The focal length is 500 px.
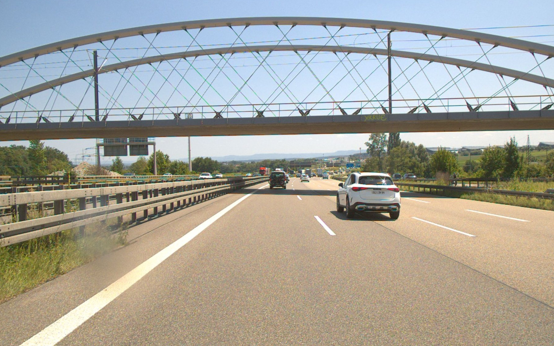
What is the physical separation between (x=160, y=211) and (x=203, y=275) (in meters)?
12.8

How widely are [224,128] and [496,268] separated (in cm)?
3672

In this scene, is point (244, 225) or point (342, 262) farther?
point (244, 225)

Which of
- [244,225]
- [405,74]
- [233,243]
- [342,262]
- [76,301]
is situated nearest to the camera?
[76,301]

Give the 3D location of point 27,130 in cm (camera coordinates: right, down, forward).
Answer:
(-2298, -376, 4628)

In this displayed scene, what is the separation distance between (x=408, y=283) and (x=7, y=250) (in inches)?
215

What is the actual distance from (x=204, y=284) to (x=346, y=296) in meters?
1.99

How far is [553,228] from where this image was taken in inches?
585

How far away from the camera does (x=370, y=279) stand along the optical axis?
7.22 metres

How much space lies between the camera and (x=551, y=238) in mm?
12415

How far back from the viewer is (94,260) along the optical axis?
8.79 metres

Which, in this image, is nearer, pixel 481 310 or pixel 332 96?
pixel 481 310

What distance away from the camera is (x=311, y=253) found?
9.68 meters

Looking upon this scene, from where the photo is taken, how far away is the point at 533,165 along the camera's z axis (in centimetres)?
6559

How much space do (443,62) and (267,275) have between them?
36.0 m

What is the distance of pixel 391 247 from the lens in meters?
10.6

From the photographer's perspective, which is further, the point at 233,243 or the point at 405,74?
the point at 405,74

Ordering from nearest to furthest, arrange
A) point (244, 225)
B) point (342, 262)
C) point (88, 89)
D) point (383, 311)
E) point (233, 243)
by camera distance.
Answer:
point (383, 311)
point (342, 262)
point (233, 243)
point (244, 225)
point (88, 89)

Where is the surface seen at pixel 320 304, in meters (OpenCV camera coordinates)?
(0.52, 1.50, 5.96)

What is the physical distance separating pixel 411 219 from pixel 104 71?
47.0 meters

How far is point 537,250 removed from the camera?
34.3ft

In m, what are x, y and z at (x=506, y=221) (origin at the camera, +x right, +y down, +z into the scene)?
(7.96, 1.60, 17.09)

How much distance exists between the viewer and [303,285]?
6809 mm
